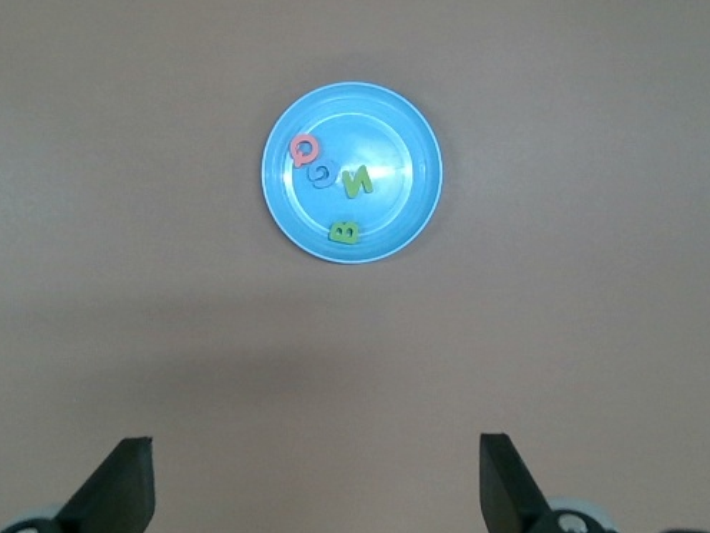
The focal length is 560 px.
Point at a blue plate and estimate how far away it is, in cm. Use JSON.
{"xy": [351, 169], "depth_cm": 62.3}
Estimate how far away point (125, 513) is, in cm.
13.1
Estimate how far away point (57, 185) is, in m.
0.633
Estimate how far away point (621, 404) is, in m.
0.638
